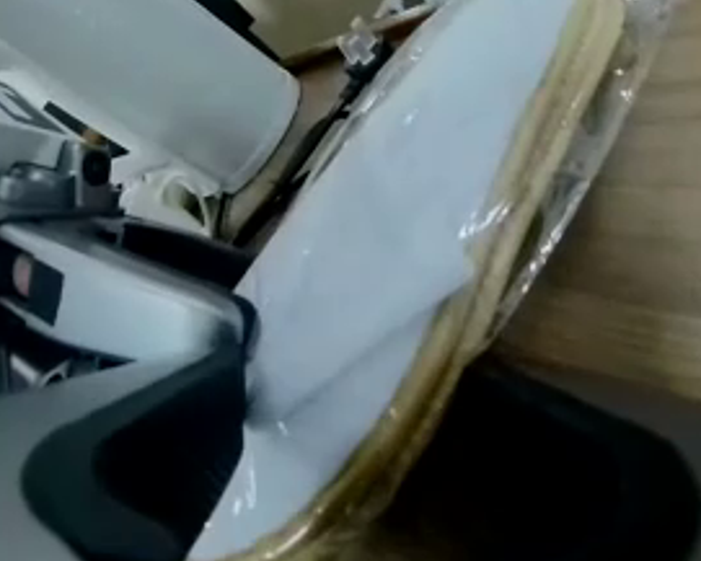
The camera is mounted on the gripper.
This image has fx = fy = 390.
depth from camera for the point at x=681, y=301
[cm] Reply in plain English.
The estimated depth of the point at x=681, y=301 from the camera is 8.4 centimetres.

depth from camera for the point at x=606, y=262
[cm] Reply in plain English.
From the lens, the point at x=606, y=262 is about 10.2 centimetres away.

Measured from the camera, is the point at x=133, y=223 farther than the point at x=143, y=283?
yes

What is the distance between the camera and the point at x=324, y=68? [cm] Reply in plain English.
The point at x=324, y=68 has a depth from the camera of 30.9 centimetres.

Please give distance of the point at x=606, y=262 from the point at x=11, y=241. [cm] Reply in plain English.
The point at x=11, y=241 lies at a distance from the point at x=606, y=262 of about 19.3 centimetres.

